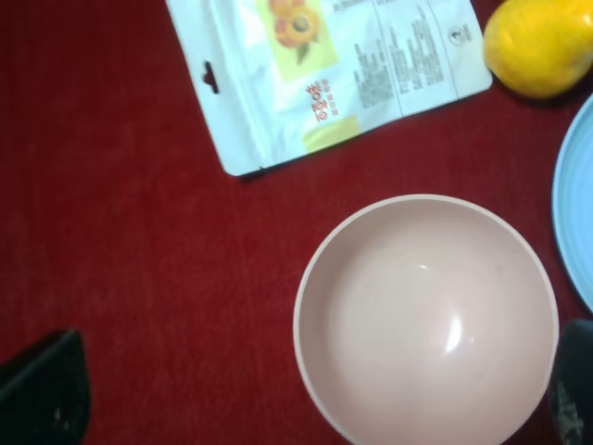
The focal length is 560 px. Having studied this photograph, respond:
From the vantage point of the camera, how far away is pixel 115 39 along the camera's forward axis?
393 mm

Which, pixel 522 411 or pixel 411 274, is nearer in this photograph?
pixel 522 411

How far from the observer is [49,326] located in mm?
372

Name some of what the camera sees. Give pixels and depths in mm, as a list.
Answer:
- pink bowl [426, 320]: 377 mm
- fruit [543, 41]: 348 mm
- plate [574, 203]: 391 mm

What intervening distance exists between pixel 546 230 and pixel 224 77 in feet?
0.80

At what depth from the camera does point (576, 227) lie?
38.8 centimetres

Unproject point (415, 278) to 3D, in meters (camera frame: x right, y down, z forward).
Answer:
(0.076, 0.035, 0.378)

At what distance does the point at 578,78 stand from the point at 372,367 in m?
0.23

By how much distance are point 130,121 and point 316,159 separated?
0.13 meters

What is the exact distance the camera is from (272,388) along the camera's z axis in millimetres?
375

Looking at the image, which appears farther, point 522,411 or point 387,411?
point 387,411

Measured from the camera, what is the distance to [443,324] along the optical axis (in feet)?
1.24

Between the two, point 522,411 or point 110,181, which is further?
point 110,181

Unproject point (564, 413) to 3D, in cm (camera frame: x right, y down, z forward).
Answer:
(5.4, 3.9, 11.7)

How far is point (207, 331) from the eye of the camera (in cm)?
37.7

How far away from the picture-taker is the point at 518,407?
0.32 meters

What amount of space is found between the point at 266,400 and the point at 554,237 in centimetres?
22.8

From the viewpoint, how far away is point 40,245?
37.6 centimetres
